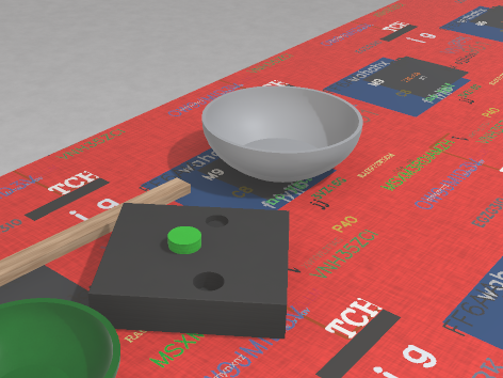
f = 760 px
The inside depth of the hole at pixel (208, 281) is 1.1 centimeters.
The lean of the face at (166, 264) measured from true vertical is 90 deg.
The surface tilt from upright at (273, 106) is 26 deg.
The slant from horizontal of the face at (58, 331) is 43 deg.
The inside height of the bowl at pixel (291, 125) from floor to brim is 3.8 centimeters.
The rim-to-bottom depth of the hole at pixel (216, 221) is 0.5 centimeters.
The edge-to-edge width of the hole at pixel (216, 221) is 1.6 centimeters.
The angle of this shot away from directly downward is 60 deg.
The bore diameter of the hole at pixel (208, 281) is 1.9 centimeters.
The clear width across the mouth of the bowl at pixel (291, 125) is 12.6 centimeters.
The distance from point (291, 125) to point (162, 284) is 27.3 centimeters.
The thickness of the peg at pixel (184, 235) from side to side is 2.2 centimeters.
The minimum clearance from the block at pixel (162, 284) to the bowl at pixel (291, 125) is 5.7 centimeters.
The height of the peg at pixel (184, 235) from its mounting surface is 0.7 centimeters.
